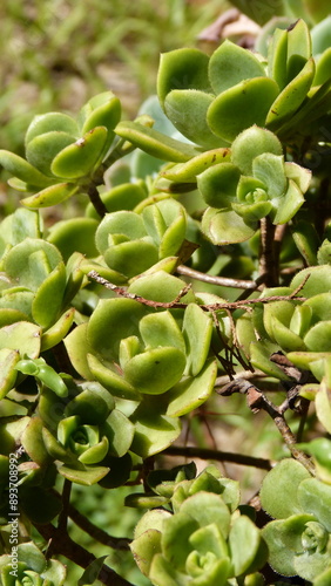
What width must the gripper clear to close on the plant stem @ [218, 456], in mm? Reply in plain English. My estimate is 6mm.
What would a ruler say the thick fleshy leaf @ [155, 142] is, lengthwise, in mm? Reply in plain English. I'd guess 41mm.
Would the rosette of leaves @ [149, 358] make it through a 40mm-wide passage? True or false? False
Which has more distance from the camera: the rosette of leaves @ [149, 358] or the plant stem @ [218, 456]? Reply in plain English. The plant stem is further.
